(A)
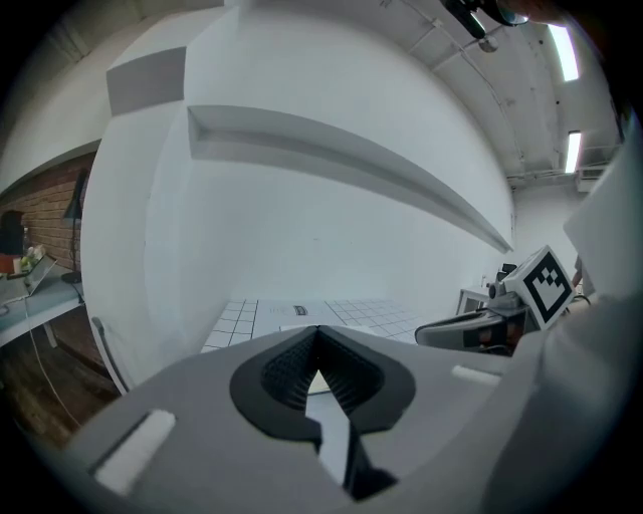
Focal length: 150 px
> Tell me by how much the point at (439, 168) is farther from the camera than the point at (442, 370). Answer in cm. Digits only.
64.1
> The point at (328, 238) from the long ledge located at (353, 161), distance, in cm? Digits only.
40.7
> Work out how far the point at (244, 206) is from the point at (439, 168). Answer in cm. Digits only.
105.8
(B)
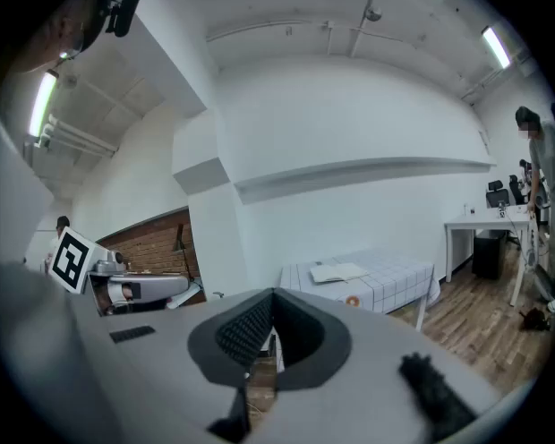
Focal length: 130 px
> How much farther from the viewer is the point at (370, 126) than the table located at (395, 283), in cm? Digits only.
44.4
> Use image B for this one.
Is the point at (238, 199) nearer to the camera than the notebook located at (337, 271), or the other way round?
notebook located at (337, 271)
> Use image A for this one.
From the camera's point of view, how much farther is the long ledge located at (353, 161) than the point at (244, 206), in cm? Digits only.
12.2
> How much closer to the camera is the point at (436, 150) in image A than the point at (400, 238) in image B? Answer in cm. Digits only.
31.9
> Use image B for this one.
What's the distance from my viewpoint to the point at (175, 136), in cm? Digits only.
82.5
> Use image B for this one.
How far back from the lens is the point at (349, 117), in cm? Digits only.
90.2
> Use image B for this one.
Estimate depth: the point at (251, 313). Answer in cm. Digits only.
7.6
